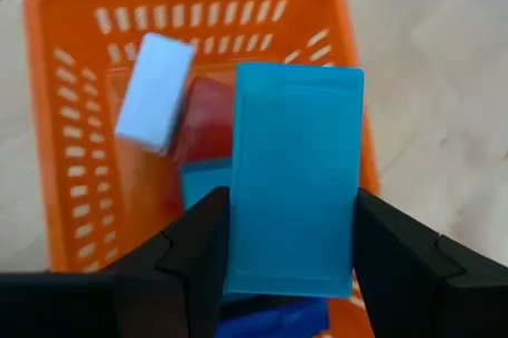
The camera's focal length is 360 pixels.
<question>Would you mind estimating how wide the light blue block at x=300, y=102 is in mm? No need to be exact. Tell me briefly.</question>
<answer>Just about 33 millimetres.</answer>
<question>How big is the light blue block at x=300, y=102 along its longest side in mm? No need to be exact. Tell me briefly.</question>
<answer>around 60 millimetres</answer>
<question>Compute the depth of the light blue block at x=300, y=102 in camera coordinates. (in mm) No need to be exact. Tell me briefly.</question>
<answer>Its depth is about 94 millimetres.</answer>
